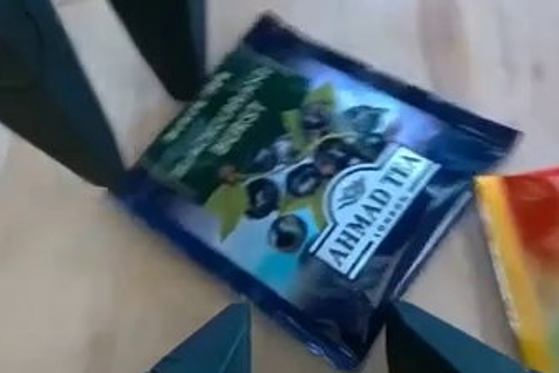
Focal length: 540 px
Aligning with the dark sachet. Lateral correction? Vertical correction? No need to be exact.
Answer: 1 cm to the left and 3 cm up
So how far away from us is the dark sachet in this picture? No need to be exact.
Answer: 11 cm
